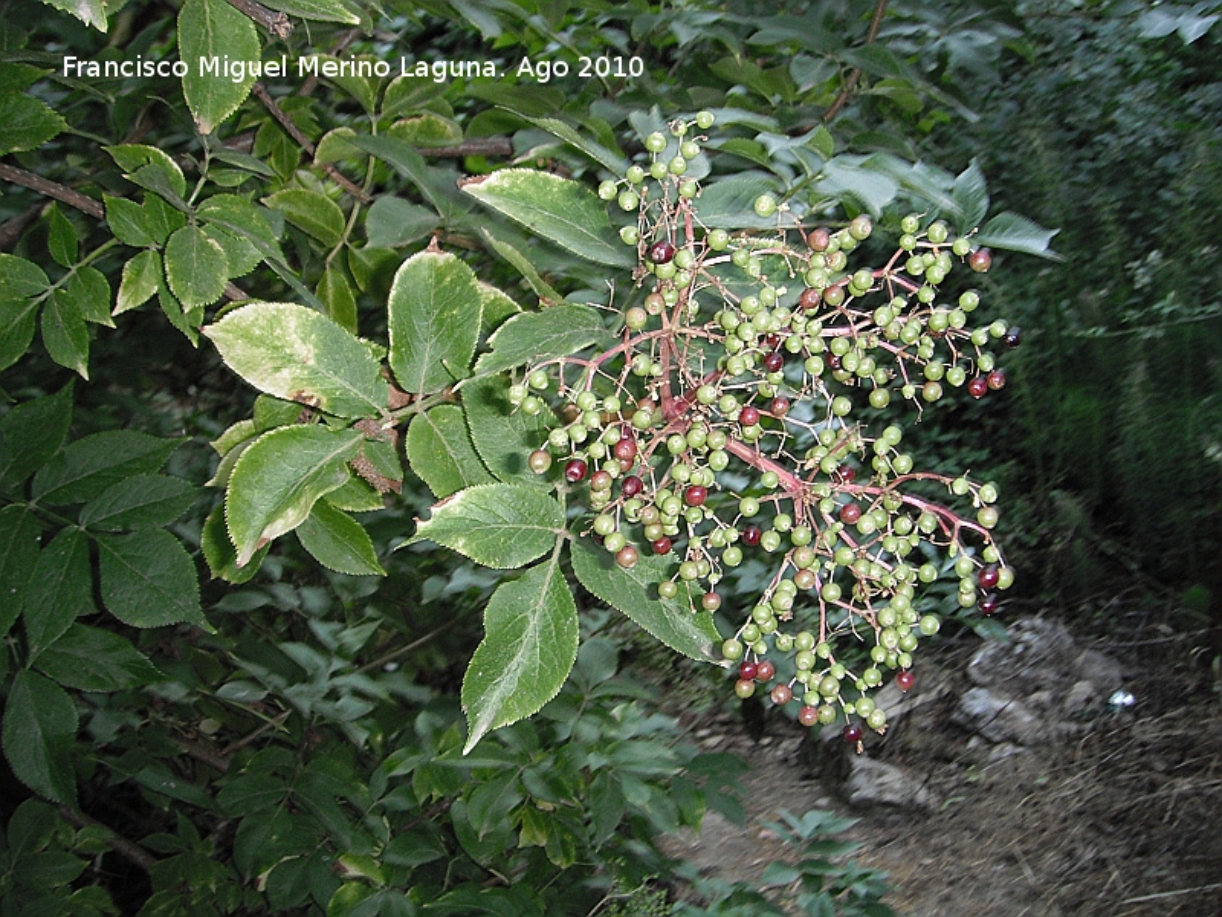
Checking: how far is the spot at pixel (213,6) from the serrated leaf seen at (521,650)? No need to be exact. Tell me briefly.
Close to 21 centimetres.
The spot at pixel (294,341) is less than 60 centimetres from camera, true?
yes
What's the distance from my viewpoint to the serrated leaf seen at (521,650)? No need to be exact. Answer in a sentence.
I'd say 41 centimetres.
depth of the spot at pixel (213,6)
No need to be exact. Tell me briefly.
Maybe 44 centimetres.
Between the spot at pixel (78,473) and the spot at pixel (294,341), how far is it? No need to be exact. Tell me briefly.
Just about 18 centimetres.
